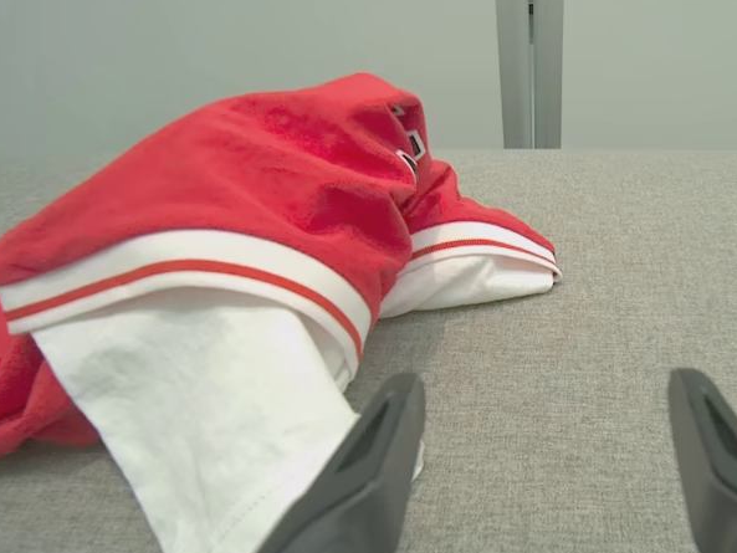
[request] So how far is pixel [192, 261] from pixel [438, 210]?
[a] 3.8 centimetres
[b] 10.7 centimetres
[c] 2.3 centimetres
[d] 6.4 centimetres
[reply] [b] 10.7 centimetres
[request] Work out how far pixel [706, 175] is from the camera's viewpoint.
[a] 36.8 centimetres
[b] 12.0 centimetres
[c] 21.0 centimetres
[d] 6.9 centimetres
[reply] [a] 36.8 centimetres
[request] How far away from the viewer does pixel [179, 281] sit?
[a] 59.1 centimetres
[b] 34.3 centimetres
[c] 20.0 centimetres
[d] 101.6 centimetres
[reply] [c] 20.0 centimetres
[request] Okay, pixel [669, 251] versus pixel [651, 443]: which one's closer to the camera?
[a] pixel [651, 443]
[b] pixel [669, 251]
[reply] [a] pixel [651, 443]
